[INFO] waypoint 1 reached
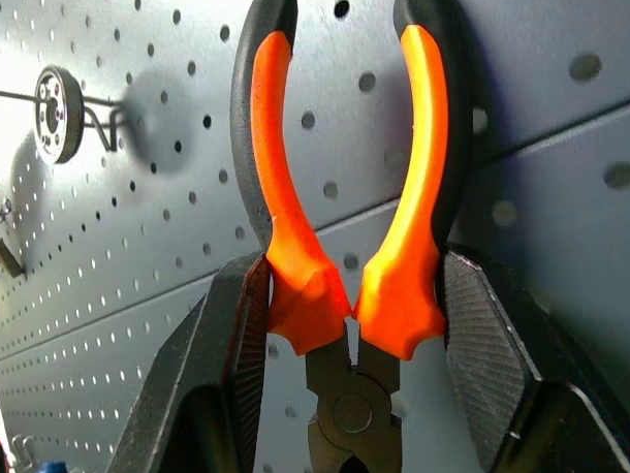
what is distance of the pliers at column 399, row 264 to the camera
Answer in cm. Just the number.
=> 8.6
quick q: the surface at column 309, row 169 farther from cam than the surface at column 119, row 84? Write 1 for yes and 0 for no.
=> 0
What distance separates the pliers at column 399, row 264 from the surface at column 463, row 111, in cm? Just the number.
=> 3.7
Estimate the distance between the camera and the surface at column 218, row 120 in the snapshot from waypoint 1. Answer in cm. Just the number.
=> 16.3
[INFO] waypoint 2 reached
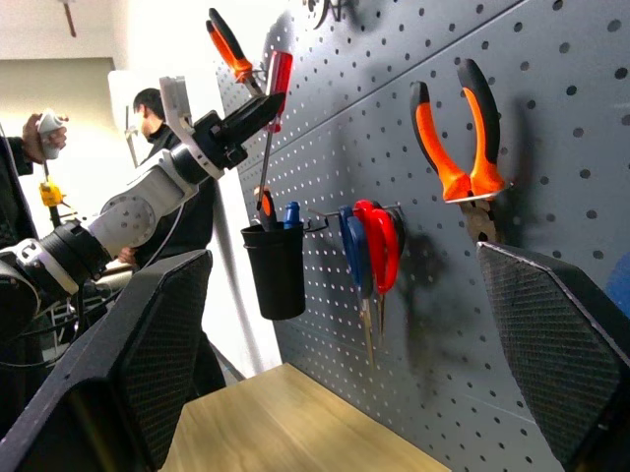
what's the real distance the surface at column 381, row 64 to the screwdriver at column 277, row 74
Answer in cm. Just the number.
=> 11.5
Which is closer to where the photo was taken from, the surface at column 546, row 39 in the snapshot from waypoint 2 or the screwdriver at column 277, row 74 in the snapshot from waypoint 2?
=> surface at column 546, row 39 in the snapshot from waypoint 2
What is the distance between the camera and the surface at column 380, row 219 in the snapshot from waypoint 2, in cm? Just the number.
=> 34.2
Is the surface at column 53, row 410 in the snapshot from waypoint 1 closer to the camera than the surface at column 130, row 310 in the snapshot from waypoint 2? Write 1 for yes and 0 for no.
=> 0
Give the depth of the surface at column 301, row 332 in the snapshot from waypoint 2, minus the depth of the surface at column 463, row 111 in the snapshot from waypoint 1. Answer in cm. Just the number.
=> 60.0
